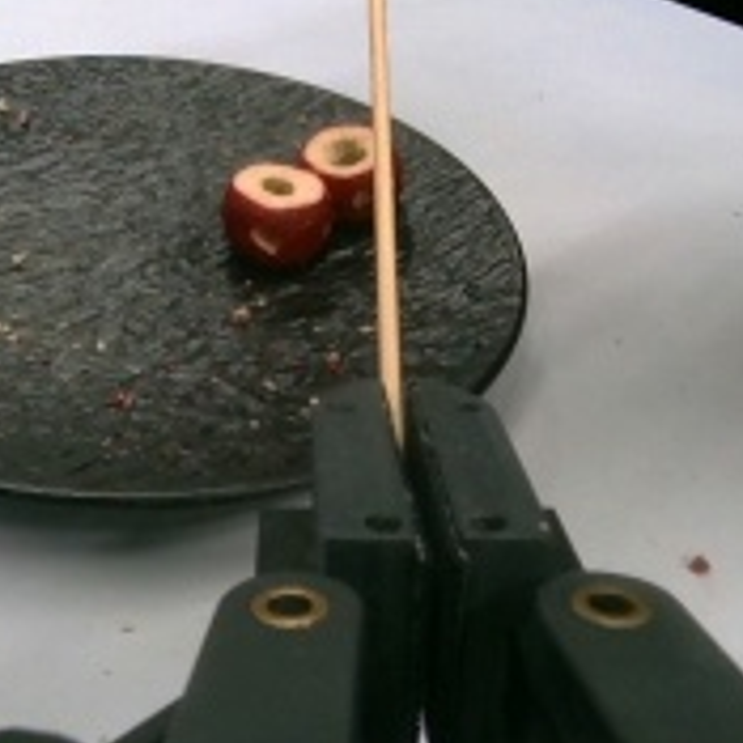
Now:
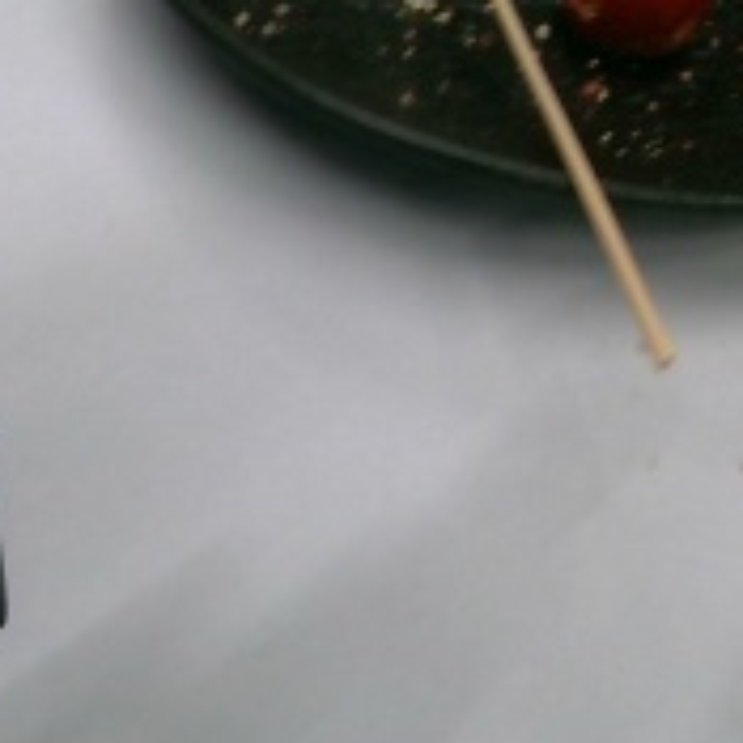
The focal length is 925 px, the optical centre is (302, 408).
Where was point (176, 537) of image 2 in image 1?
out of view
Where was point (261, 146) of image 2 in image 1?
out of view
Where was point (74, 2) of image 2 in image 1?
out of view
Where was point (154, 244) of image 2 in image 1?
out of view
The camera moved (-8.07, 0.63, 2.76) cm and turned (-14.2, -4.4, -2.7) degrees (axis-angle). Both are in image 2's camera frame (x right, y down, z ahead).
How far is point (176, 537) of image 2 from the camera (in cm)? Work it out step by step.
Match in image 1: out of view, so can't triangulate
Depth ≈ 13.6 cm
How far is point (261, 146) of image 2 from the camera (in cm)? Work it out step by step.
Match in image 1: out of view, so can't triangulate
Depth ≈ 18.1 cm
